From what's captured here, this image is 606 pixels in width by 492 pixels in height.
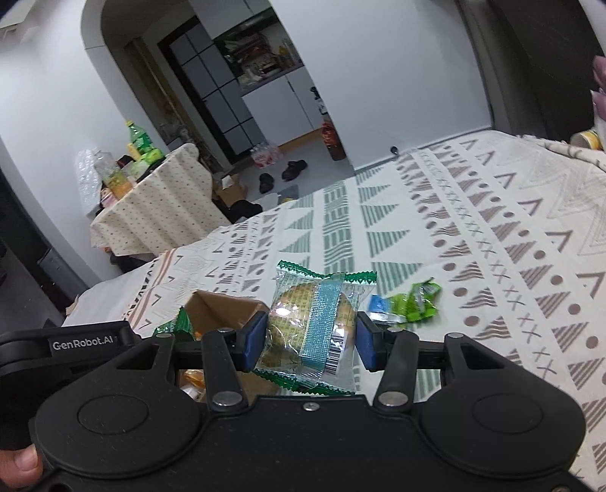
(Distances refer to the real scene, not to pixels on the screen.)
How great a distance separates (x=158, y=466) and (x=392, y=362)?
0.213 feet

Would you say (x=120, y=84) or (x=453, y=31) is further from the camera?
(x=120, y=84)

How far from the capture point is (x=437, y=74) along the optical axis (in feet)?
3.87

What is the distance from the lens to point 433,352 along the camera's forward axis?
8.4cm

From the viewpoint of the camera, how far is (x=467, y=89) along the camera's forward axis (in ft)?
3.93

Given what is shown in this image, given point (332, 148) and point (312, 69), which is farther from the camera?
point (332, 148)

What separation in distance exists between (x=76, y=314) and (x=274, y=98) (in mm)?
2380

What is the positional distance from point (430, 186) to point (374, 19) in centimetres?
116.0

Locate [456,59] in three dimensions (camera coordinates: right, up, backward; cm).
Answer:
(77.9, 100.8, -110.2)

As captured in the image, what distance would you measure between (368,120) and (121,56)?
3067 mm

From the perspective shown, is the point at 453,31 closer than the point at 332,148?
Yes

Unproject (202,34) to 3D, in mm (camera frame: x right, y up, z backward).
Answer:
(-1217, 2414, -2319)

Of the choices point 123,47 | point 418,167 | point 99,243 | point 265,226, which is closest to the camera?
point 418,167

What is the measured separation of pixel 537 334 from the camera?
20.9 cm

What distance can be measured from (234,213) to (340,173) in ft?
2.42

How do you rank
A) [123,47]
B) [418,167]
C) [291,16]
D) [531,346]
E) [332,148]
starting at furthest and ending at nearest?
1. [123,47]
2. [332,148]
3. [291,16]
4. [418,167]
5. [531,346]

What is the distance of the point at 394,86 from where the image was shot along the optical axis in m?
1.26

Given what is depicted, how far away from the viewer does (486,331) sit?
248 mm

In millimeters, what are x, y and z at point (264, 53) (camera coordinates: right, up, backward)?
(-485, 2070, -2456)

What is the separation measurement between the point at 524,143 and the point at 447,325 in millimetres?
405

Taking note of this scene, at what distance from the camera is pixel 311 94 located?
236.7 cm

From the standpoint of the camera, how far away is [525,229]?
30.5 centimetres

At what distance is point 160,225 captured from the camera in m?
0.93
